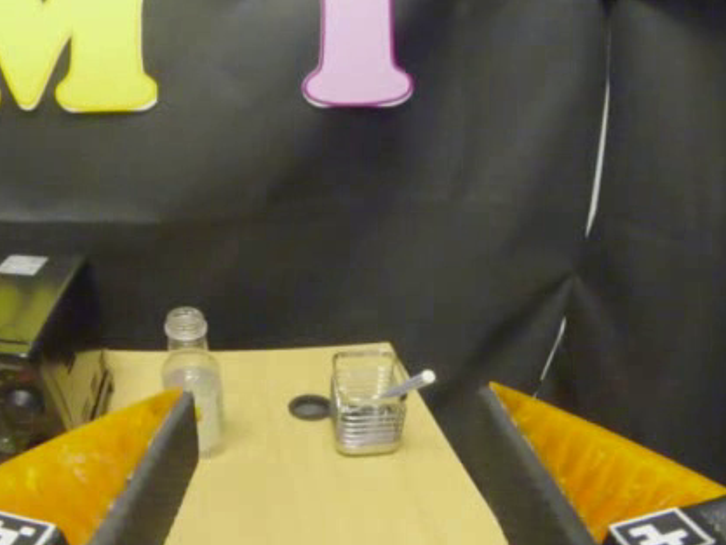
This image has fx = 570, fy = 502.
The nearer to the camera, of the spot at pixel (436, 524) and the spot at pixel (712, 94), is the spot at pixel (436, 524).
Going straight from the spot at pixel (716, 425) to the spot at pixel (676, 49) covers 66.4 centimetres.
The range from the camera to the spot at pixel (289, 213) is 83.0 centimetres.
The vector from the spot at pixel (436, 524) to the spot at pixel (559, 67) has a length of 79.9 centimetres.
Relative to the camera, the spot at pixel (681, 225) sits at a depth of 76.6 centimetres.
